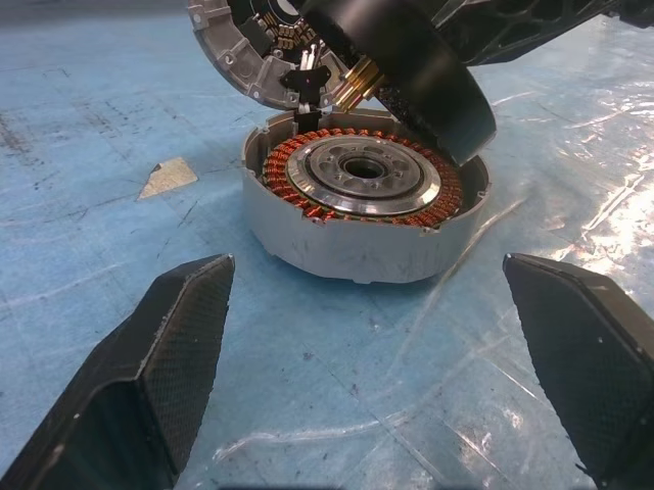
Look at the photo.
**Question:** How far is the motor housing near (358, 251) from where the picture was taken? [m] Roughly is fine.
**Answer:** 0.13 m

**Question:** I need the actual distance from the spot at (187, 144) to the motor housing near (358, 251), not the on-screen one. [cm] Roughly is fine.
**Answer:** 14 cm

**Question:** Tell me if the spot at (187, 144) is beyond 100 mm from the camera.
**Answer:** yes

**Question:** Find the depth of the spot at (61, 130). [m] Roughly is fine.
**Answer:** 0.22 m

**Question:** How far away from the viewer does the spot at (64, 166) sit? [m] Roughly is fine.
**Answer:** 0.19 m

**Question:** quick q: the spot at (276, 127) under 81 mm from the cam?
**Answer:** no

